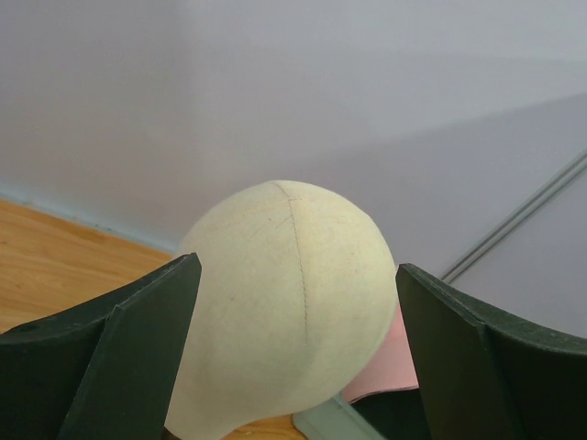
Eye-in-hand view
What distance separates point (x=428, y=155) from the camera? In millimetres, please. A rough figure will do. 776 millimeters
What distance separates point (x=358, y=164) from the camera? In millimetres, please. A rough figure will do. 755 millimeters
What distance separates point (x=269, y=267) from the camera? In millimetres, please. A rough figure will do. 200 millimeters
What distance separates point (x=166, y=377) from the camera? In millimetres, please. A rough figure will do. 115 millimeters
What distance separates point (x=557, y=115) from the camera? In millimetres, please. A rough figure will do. 776 millimeters
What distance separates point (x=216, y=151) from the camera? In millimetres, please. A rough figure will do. 674 millimeters
